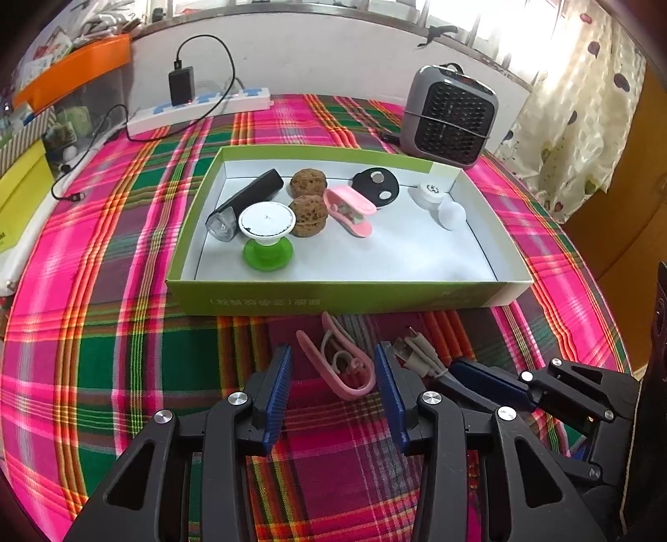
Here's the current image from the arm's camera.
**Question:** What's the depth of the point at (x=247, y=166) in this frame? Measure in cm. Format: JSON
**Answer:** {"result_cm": 21}

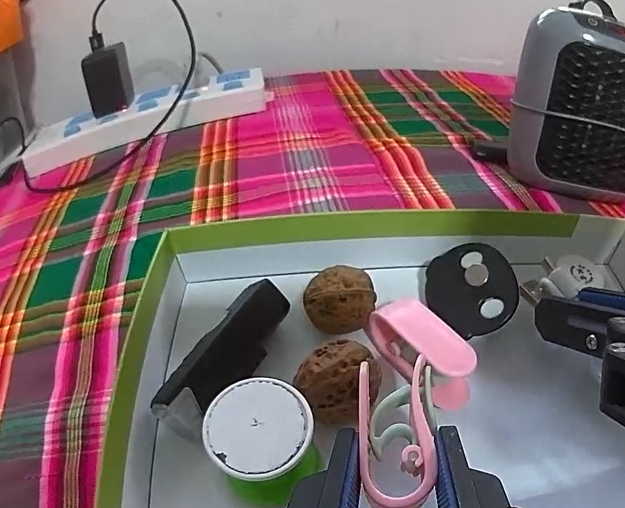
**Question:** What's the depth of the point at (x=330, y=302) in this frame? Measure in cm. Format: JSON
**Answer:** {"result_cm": 16}

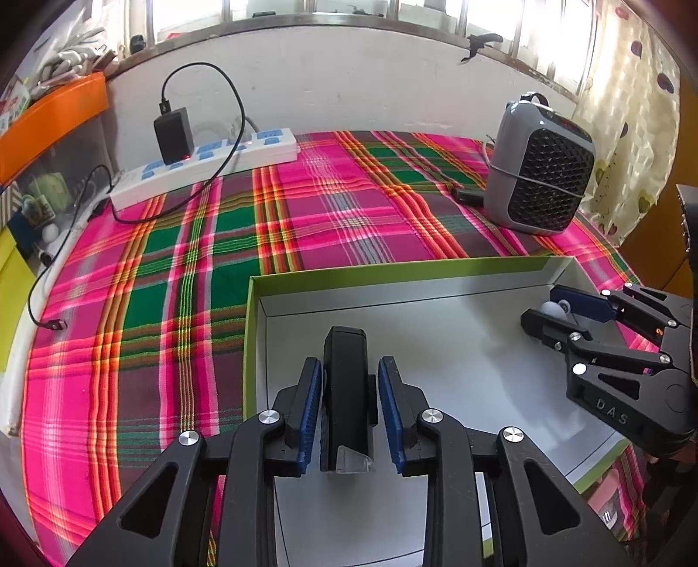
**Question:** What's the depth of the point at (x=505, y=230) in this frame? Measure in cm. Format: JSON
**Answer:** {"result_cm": 23}

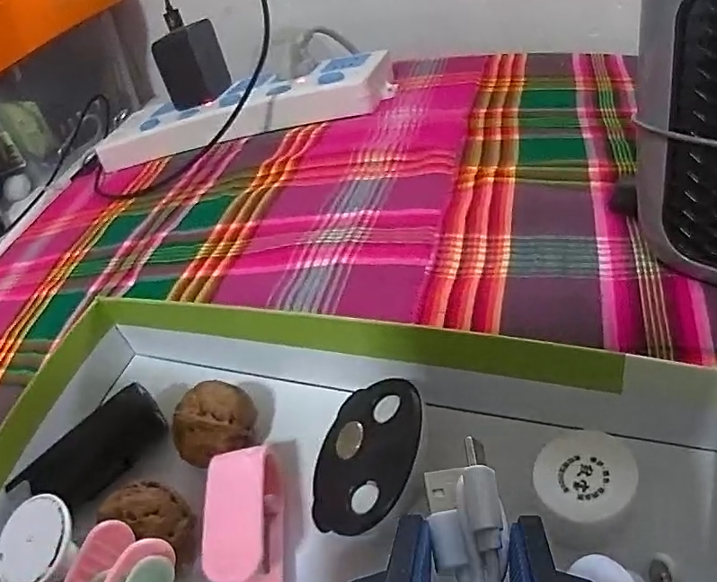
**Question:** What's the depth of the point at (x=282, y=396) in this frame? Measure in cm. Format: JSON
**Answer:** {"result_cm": 19}

